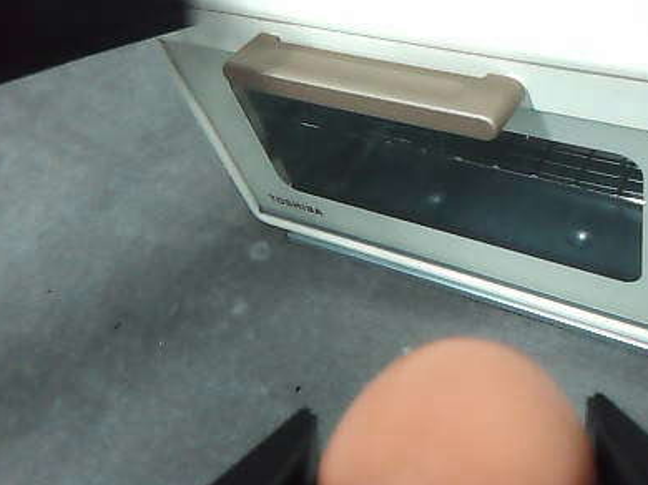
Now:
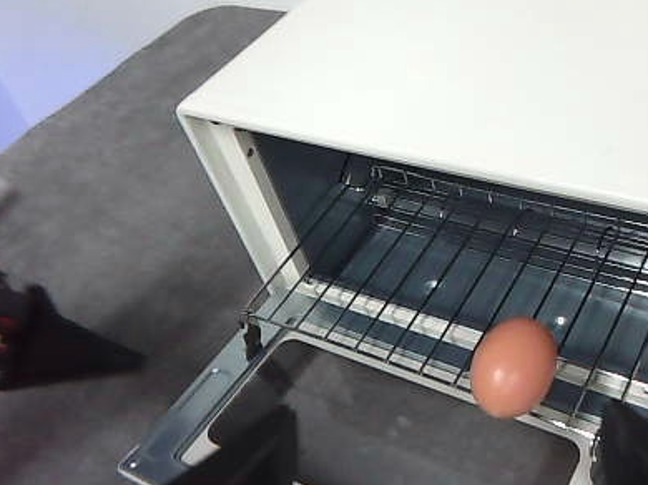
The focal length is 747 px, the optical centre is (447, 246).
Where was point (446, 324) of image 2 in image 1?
[452, 238]
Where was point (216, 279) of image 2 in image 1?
[193, 198]
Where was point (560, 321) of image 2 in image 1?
[581, 235]
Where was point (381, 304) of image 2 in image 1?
[376, 217]
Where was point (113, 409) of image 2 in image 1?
[85, 344]
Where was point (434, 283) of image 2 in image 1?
[437, 197]
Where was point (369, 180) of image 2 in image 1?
hidden
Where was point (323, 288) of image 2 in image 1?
[309, 198]
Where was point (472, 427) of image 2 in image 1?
hidden
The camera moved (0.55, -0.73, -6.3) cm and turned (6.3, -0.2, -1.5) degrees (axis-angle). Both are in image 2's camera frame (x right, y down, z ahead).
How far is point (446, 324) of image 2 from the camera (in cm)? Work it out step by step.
In image 1: (452, 238)
Lens distortion: small
With the camera's turn undone = (452, 238) rotated by (-6.3, 0.2, 1.5) degrees = (454, 321)
Shift in x = 454 - 446 = 8 px, too small to triangulate
Depth by eye ≈ 48.2 cm
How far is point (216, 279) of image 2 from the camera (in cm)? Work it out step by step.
In image 1: (193, 198)
Lens distortion: small
With the camera's turn undone = (193, 198) rotated by (-6.3, 0.2, 1.5) degrees = (197, 274)
Shift in x = 197 - 216 = -19 px
Pixels from centre = 197 - 447 = -250 px
Depth = (focal length · move right - pixels from centre · move ahead) / shift = (747 · 0.55 - (-250) · (-6.3)) / (-19) = (410.85 - 1575) / (-19) = -1164.15 / (-19) = 61.3 cm
